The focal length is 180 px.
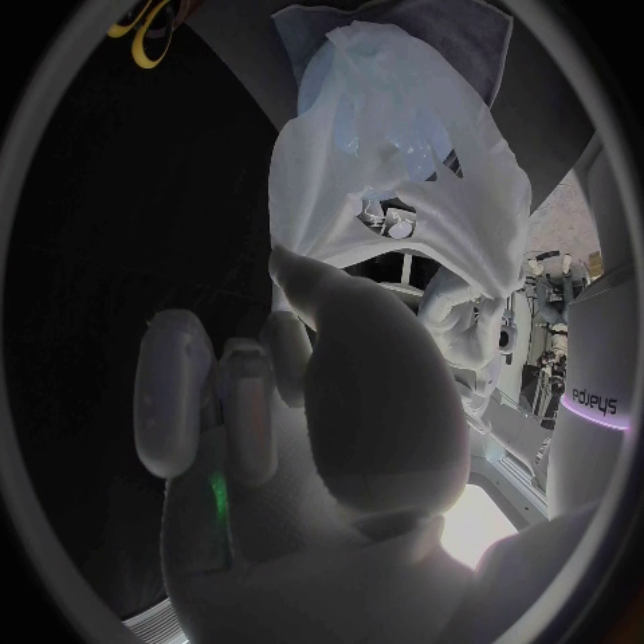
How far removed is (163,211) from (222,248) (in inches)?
8.73

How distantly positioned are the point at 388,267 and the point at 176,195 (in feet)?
8.90

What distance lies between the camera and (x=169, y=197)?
356mm

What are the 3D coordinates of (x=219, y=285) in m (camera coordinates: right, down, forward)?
(-0.335, -0.099, 0.567)

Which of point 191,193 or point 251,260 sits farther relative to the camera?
point 251,260

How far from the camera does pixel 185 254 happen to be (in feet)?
1.44

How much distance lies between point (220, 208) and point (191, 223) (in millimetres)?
111

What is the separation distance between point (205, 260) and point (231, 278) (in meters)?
0.12

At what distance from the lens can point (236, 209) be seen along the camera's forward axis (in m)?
0.56

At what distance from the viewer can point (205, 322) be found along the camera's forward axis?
0.54 meters

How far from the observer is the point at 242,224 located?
23.37 inches

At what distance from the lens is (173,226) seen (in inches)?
15.27

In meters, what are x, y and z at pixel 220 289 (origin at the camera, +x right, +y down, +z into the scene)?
(-0.333, -0.089, 0.574)

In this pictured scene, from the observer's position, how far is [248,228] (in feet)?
2.05

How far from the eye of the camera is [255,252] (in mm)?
679

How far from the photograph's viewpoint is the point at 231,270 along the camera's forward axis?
0.60 metres

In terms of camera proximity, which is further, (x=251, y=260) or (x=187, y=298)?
(x=251, y=260)

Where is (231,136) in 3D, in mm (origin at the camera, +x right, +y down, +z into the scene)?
(-281, -488, 439)

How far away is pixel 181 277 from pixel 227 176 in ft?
0.98

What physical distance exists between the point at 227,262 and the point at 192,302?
16.6 centimetres
